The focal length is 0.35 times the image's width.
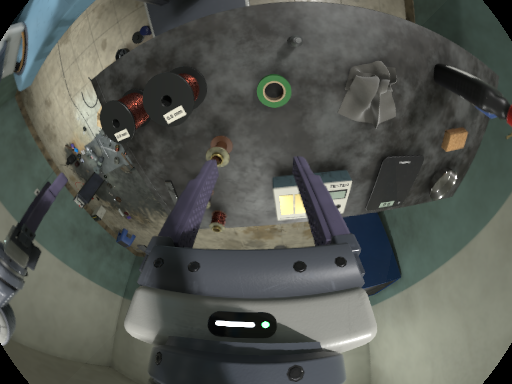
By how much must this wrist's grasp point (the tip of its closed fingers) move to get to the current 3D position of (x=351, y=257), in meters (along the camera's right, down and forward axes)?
(0.036, 0.049, -0.110)

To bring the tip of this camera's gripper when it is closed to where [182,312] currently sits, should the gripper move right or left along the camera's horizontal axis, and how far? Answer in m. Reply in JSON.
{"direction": "left", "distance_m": 0.021}

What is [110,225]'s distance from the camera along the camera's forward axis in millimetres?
2500

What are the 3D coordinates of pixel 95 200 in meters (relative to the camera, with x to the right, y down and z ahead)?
(-2.509, 0.133, 2.003)

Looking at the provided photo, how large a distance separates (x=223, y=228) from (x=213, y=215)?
0.170 ft

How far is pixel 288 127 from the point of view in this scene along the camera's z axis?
1.158ft

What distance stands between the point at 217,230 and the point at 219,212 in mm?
57

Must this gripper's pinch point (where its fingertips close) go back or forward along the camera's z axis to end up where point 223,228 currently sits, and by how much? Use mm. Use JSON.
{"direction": "forward", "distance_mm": 371}

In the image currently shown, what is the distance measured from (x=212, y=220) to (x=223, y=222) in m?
0.04

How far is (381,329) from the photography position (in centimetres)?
128.5

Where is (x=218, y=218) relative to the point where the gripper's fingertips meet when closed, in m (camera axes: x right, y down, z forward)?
(-0.113, 0.106, 0.368)

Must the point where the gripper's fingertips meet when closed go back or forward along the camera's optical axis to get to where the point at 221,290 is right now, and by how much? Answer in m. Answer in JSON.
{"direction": "back", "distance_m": 0.117}

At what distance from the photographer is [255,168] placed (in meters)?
0.43

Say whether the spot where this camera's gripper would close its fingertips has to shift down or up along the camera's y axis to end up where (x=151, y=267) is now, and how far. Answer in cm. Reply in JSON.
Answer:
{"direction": "down", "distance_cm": 5.3}

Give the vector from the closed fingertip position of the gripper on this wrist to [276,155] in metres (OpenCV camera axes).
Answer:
(0.048, -0.059, 0.238)

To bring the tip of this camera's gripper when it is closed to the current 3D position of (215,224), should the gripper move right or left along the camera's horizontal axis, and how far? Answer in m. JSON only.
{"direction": "left", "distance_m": 0.121}

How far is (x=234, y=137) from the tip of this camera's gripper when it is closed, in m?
0.23

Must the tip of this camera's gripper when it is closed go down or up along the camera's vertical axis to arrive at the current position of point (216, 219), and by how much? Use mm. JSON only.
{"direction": "down", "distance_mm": 108}

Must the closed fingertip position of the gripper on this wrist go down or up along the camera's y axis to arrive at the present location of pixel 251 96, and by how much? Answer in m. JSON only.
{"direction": "up", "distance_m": 0.157}

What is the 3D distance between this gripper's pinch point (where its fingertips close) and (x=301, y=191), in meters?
0.06
